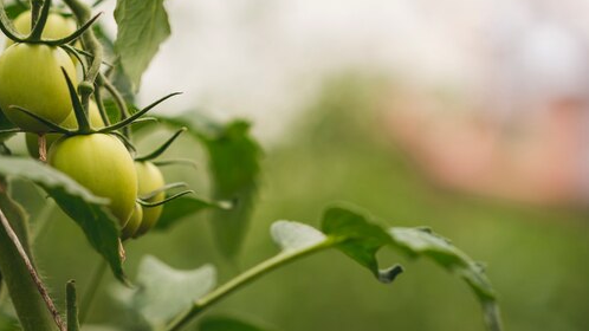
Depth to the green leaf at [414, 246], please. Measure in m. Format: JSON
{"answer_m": 0.519}
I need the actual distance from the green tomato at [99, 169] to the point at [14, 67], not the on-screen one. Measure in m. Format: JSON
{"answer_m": 0.052}
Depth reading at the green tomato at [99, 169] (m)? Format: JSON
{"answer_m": 0.531}
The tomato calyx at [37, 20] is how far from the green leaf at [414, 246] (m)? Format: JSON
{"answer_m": 0.171}
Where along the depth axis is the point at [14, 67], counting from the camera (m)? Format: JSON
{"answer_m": 0.534}
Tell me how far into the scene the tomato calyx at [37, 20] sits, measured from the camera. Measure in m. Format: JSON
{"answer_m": 0.541}
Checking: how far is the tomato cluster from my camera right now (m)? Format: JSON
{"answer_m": 0.533}
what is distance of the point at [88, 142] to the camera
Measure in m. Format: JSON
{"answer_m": 0.534}
